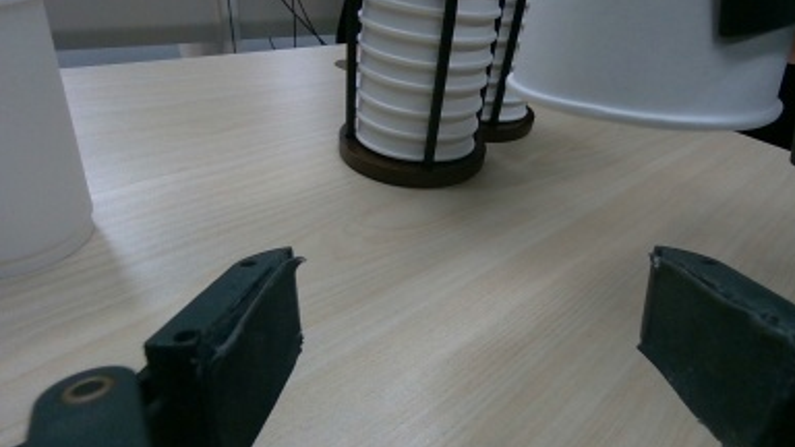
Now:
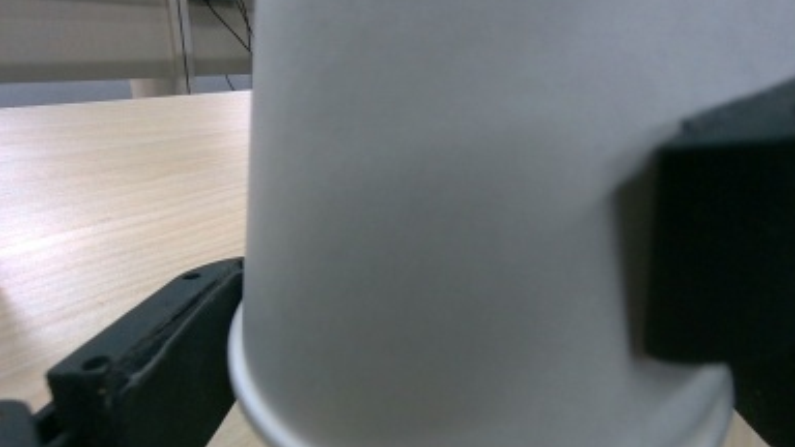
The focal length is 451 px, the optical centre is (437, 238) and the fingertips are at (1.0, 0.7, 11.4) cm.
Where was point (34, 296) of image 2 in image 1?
[130, 236]
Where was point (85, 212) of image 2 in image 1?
[164, 161]
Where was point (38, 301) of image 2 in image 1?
[134, 239]
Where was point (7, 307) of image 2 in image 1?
[108, 244]
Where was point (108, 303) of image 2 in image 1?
[194, 243]
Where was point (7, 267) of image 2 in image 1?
[104, 210]
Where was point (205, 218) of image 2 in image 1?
[271, 168]
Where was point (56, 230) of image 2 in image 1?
[141, 178]
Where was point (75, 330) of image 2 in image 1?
[168, 265]
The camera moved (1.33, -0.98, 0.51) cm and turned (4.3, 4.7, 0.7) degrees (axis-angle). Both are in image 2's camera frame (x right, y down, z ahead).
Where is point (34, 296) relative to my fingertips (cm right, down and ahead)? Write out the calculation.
Match in image 1: (130, 236)
Lens distortion: small
Corrected for the turn = (130, 236) rotated by (-4.3, -4.7, -0.7) degrees = (72, 275)
Parallax in x = 72 - 34 = 38 px
Pixels from centre = 72 - 437 = -365 px
Depth = (focal length * move right - pixels from centre * move ahead) / parallax = (451 * 1.33 - (-365) * 0.51) / 38 = (599.83 - (-186.15)) / 38 = 785.98 / 38 = 20.7 cm
Right of the camera: about -18.7 cm
Down from the camera: about 2.7 cm
From the fingertips = (right, down, depth) - fingertips = (-18.7, 2.7, 20.7) - (1.0, 0.7, 11.4) = (-19.7, 2.0, 9.3) cm
Between the fingers? no
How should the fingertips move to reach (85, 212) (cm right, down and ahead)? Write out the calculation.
Match in image 1: (164, 161)
Lens distortion: small
Corrected for the turn = (164, 161) rotated by (-4.3, -4.7, -0.7) degrees = (113, 196)
Parallax in x = 113 - 85 = 28 px
Pixels from centre = 113 - 437 = -324 px
Depth = (focal length * move right - pixels from centre * move ahead) / parallax = (451 * 1.33 - (-324) * 0.51) / 28 = (599.83 - (-165.24)) / 28 = 765.07 / 28 = 27.3 cm
Right of the camera: about -21.5 cm
Down from the camera: about -1.6 cm
From the fingertips = (right, down, depth) - fingertips = (-21.5, -1.6, 27.3) - (1.0, 0.7, 11.4) = (-22.5, -2.3, 15.9) cm
Between the fingers? no
